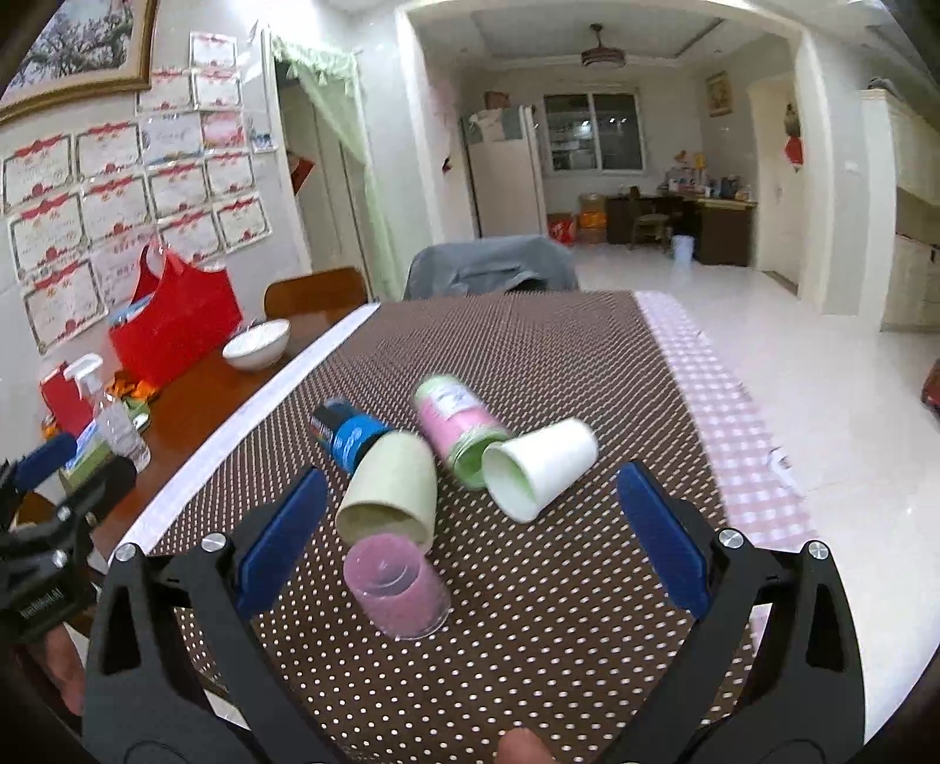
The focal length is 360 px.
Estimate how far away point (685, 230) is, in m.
3.524
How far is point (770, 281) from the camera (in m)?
2.634
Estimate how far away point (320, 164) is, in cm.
207.3
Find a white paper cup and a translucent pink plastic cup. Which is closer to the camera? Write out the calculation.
White paper cup: at (553, 465), depth ≈ 27.8 cm
Translucent pink plastic cup: at (386, 571), depth ≈ 19.8 cm
Compare the depths: 19.8 < 27.8
Answer: translucent pink plastic cup
